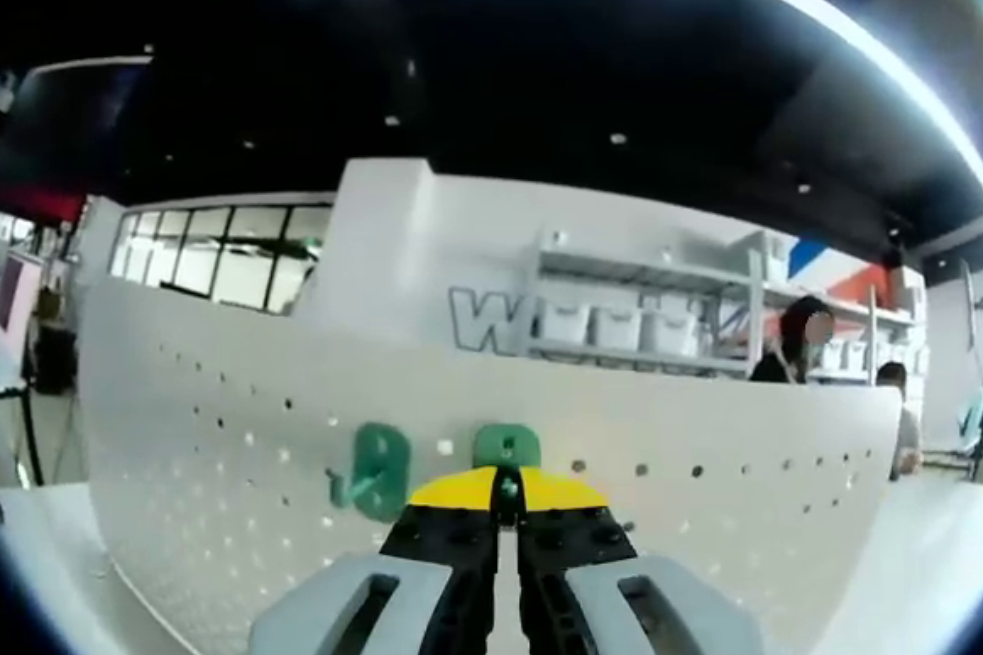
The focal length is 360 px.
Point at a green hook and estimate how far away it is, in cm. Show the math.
Location: (506, 445)
Edge pixels: (472, 445), (540, 445)
Apparent span = 540 - 472 = 68 px
Real span ≈ 2.5 cm
Depth = focal length × real span / apparent span = 360 × 2.5 / 68 = 13.2 cm
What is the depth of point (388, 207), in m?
2.55
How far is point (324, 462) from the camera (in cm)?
13.1
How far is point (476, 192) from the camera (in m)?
2.77
